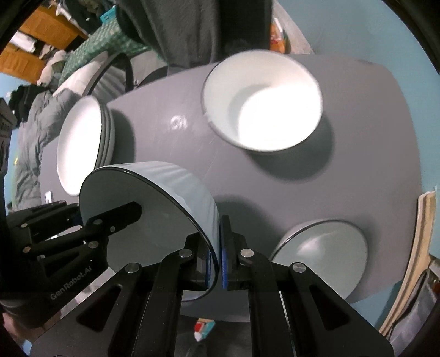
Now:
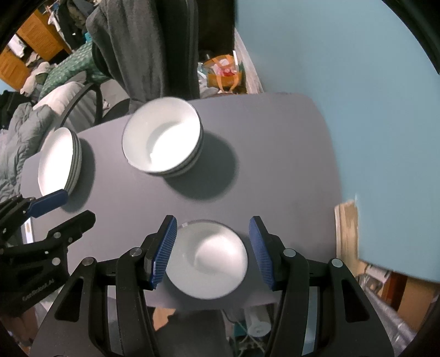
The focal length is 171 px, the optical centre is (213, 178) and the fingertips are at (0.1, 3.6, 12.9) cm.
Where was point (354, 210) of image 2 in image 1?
[434, 202]
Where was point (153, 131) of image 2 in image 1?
[236, 94]
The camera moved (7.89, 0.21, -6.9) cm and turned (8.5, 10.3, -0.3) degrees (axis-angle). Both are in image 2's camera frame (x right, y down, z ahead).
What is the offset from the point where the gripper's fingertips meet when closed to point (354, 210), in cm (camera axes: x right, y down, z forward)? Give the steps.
Match in image 1: (434, 202)
Lens distortion: too large to triangulate
Estimated depth ~ 17.8 cm
Right of the camera ~ 20.0 cm
Down from the camera ~ 4.5 cm
From the fingertips = (right, down, depth) - fingertips = (20.0, 4.5, 17.8) - (0.1, 3.6, 12.9) = (19.9, 0.9, 4.9) cm
If I closed now, would that point be between the fingertips? no
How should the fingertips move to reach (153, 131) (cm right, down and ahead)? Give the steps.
Match in image 1: (236, 94)
Lens distortion: too large to triangulate
Estimated depth ~ 23.3 cm
Right of the camera ~ -8.9 cm
Down from the camera ~ -6.9 cm
From the fingertips = (right, down, depth) - fingertips = (-8.9, -6.9, 23.3) - (0.1, 3.6, 12.9) = (-9.0, -10.5, 10.4) cm
If I closed now, would that point be between the fingertips? no
